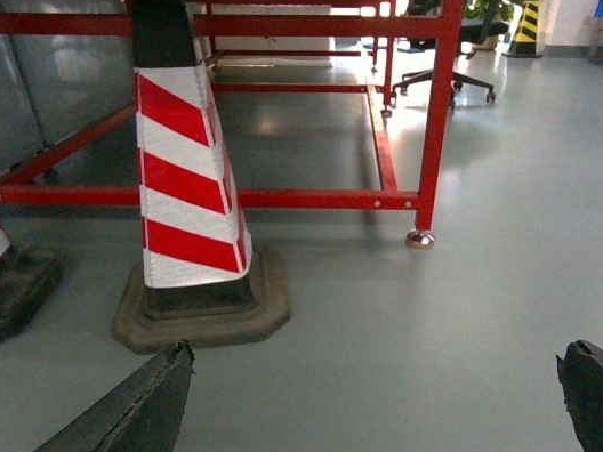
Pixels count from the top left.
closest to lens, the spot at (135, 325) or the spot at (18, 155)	spot at (135, 325)
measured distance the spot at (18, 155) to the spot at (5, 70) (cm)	28
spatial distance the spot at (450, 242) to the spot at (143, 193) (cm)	83
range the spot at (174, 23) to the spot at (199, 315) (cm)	56
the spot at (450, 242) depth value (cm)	128
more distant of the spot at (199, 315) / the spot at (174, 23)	spot at (199, 315)
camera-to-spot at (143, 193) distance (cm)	88
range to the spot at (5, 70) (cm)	159
